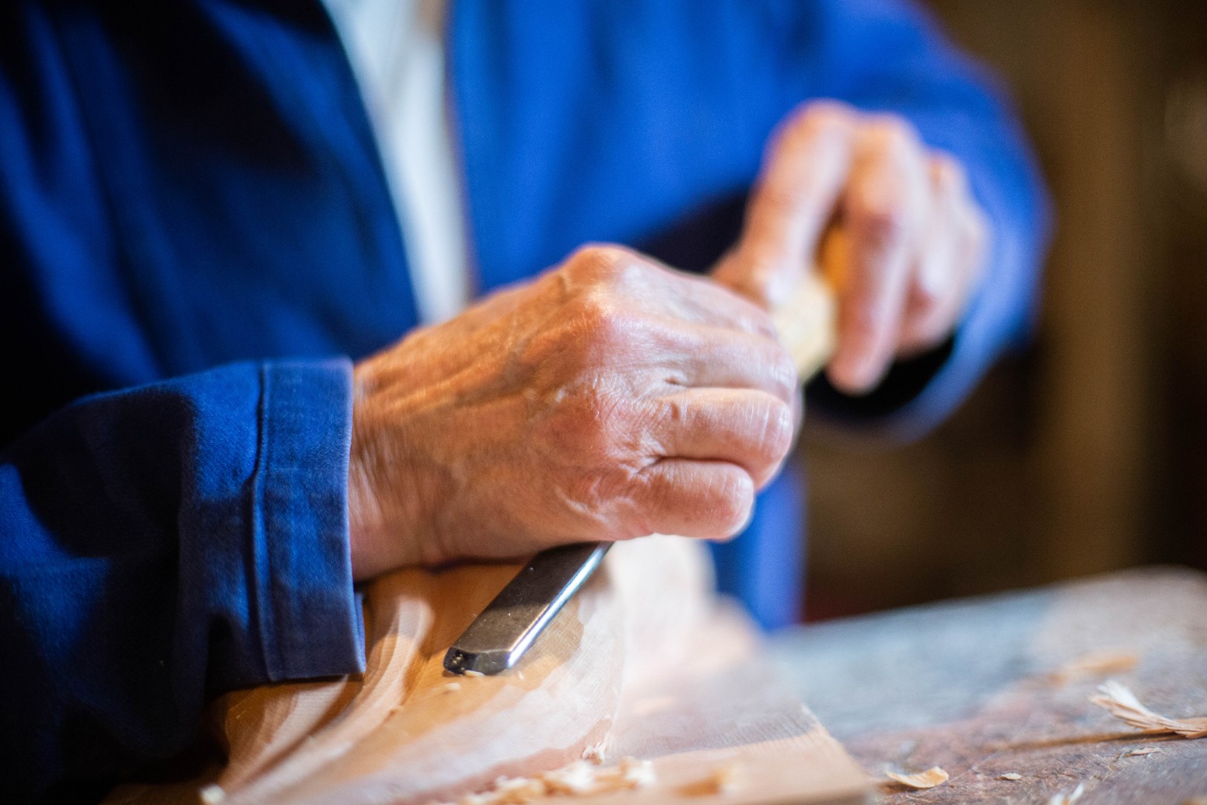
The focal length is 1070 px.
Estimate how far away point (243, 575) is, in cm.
27.7
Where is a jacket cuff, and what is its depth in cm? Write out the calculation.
Position in the image: (306, 523)
Edges: (303, 363), (308, 675)
Apparent size = √((308 − 303)² + (675 − 363)²) = 312 px
True size ≈ 8.2 cm
Depth = focal length × true size / apparent size = 1070 × 8.2 / 312 = 28.1 cm
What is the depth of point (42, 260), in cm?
38.0
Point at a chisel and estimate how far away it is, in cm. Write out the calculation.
Position in the image: (586, 557)
Edges: (455, 673), (832, 299)
Apparent size = √((832 − 455)² + (673 − 299)²) = 531 px
True size ≈ 15.0 cm
Depth = focal length × true size / apparent size = 1070 × 15.0 / 531 = 30.2 cm
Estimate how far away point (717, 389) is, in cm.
32.3
